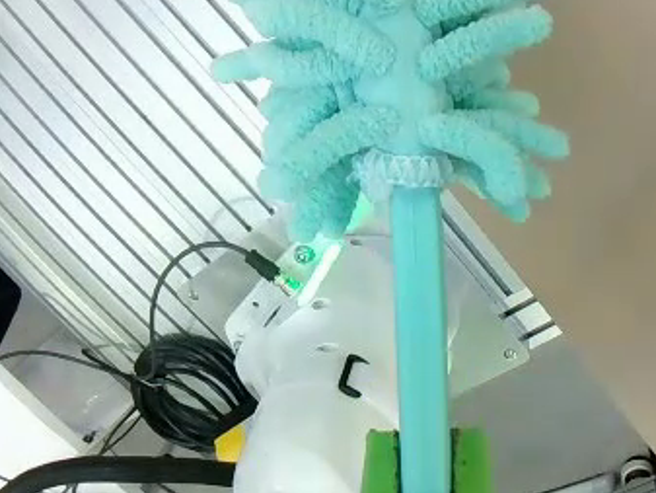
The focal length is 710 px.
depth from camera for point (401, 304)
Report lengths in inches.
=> 4.8
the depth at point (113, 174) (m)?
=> 0.618
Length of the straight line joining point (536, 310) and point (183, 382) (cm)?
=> 36.9
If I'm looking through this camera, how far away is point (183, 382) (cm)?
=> 71.7
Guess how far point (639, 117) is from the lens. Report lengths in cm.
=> 33.5
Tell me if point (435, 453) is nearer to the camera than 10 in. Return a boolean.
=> true
